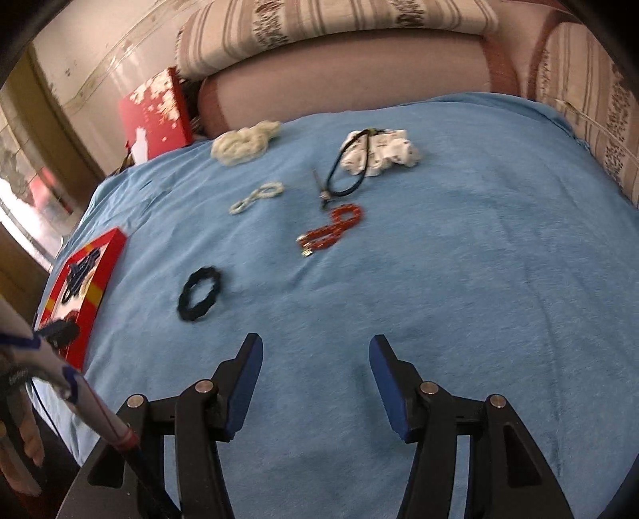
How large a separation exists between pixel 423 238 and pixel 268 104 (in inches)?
18.61

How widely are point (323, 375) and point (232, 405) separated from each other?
0.275ft

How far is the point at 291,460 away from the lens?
0.115 metres

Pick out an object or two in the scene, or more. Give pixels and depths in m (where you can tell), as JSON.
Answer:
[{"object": "black hair tie", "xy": [199, 294]}, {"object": "blue cloth", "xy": [439, 280], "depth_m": 0.158}]

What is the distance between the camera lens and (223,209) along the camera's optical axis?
0.922 feet

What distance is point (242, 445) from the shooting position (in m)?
0.126

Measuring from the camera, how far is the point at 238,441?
128 millimetres

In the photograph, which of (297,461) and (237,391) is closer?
(237,391)

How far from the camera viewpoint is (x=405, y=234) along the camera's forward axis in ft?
0.622

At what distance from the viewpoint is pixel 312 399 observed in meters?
0.136

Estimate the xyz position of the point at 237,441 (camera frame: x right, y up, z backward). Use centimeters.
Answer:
(-5.1, -10.9, -12.8)

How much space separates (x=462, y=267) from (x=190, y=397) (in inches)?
7.12

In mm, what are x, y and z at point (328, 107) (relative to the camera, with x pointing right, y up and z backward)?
(27, 355, -430)

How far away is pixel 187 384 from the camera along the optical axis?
0.526 ft

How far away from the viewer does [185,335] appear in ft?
0.618

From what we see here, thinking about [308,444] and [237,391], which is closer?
[237,391]

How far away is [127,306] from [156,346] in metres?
0.095

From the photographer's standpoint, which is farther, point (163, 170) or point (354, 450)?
point (163, 170)
